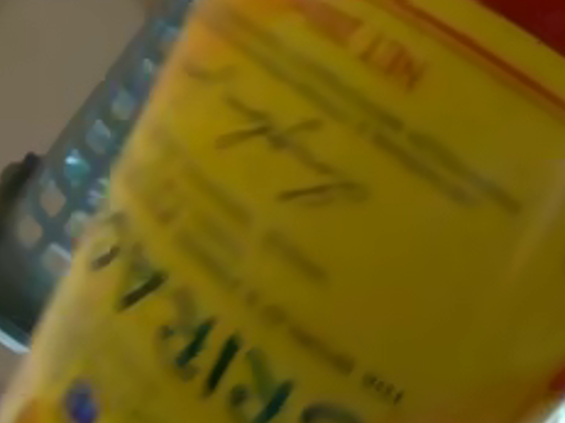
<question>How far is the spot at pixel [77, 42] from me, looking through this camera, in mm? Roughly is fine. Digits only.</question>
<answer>872</answer>
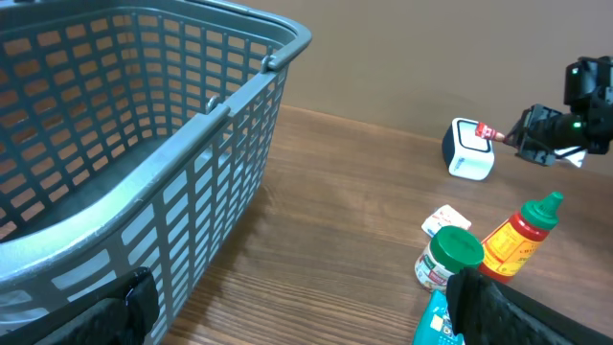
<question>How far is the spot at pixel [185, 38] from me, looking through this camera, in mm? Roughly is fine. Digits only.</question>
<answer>458</answer>
